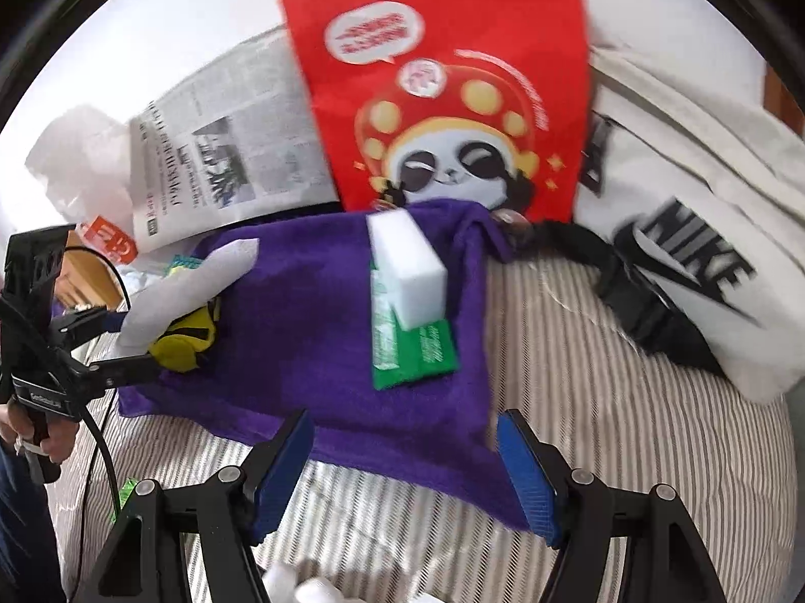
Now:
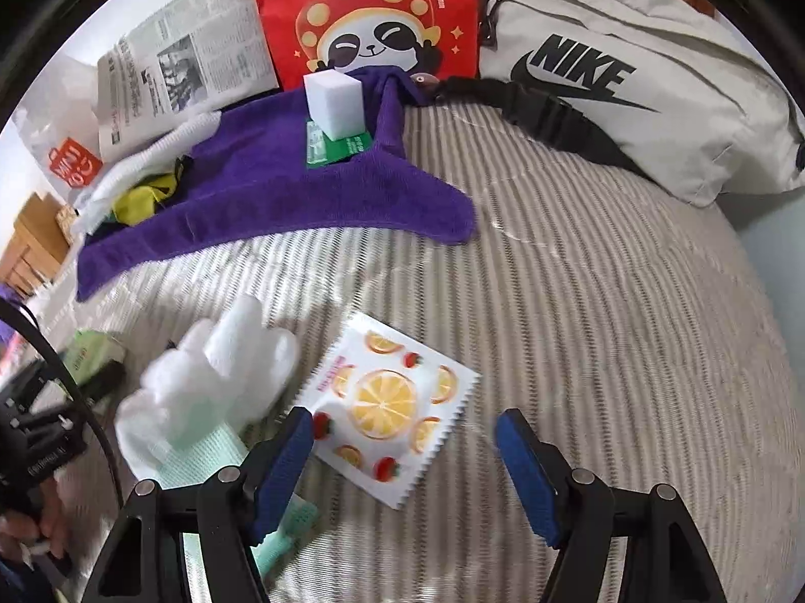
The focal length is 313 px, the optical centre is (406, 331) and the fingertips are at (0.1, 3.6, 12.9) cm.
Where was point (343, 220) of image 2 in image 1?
[415, 477]
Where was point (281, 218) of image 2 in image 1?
[348, 452]
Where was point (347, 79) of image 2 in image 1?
[426, 259]
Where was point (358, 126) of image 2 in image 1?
[435, 314]
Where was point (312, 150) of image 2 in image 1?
[379, 338]
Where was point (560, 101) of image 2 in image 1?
[665, 301]
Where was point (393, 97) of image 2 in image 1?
[476, 261]
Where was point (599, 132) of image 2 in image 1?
[693, 331]
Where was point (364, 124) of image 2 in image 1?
[442, 310]
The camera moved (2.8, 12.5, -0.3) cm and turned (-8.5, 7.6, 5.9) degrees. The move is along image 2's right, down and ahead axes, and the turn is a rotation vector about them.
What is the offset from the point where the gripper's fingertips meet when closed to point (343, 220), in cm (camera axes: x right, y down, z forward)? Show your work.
In image 1: (415, 477)
Lens distortion: too large to triangulate
Depth by eye ≈ 17.4 cm
Right of the camera ≈ -3.7 cm
Down from the camera ≈ -6.6 cm
From the fingertips = (right, down, depth) - fingertips = (-3.7, -6.6, 17.4) - (0.1, 3.6, 12.9) = (-3.8, -10.2, 4.5) cm
Is that point where the fingertips would close? no
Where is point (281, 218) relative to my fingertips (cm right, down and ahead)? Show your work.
In image 1: (348, 452)
Lens distortion: too large to triangulate
Depth by eye ≈ 17.4 cm
Right of the camera ≈ -7.7 cm
Down from the camera ≈ -7.0 cm
From the fingertips = (right, down, depth) - fingertips = (-7.7, -7.0, 17.4) - (0.1, 3.6, 12.9) = (-7.8, -10.6, 4.5) cm
Is that point where the fingertips would close? no
